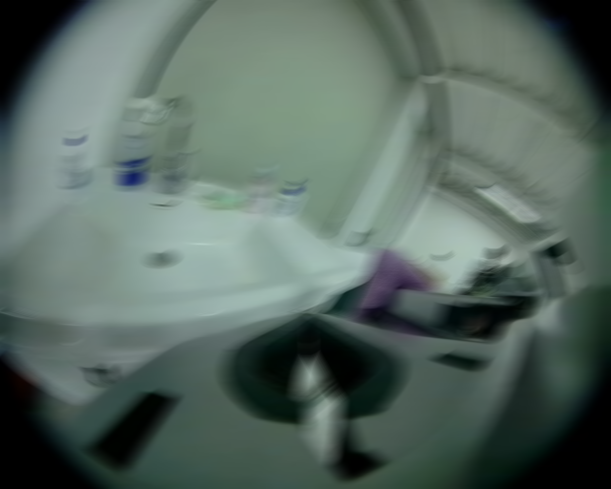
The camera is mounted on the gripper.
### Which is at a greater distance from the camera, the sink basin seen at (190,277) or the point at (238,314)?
sink basin seen at (190,277)

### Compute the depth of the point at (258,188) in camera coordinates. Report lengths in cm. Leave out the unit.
49.6

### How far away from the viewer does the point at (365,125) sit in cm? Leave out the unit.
93.3

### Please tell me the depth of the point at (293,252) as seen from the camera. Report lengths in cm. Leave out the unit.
38.5

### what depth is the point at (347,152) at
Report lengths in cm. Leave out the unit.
100.8

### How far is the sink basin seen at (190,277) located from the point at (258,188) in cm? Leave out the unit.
36.6

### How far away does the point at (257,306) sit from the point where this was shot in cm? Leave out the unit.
16.6

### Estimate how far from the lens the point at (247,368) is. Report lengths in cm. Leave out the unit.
4.3

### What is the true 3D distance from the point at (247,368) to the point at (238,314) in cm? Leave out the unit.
12.7

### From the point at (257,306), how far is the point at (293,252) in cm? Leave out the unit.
22.7

